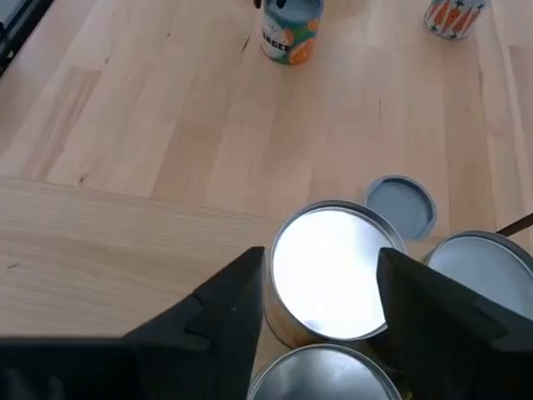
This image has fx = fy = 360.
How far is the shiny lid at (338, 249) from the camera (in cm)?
17.7
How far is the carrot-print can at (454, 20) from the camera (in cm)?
42.4
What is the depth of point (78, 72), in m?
0.38
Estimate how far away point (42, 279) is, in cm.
24.3
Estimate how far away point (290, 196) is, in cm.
34.0
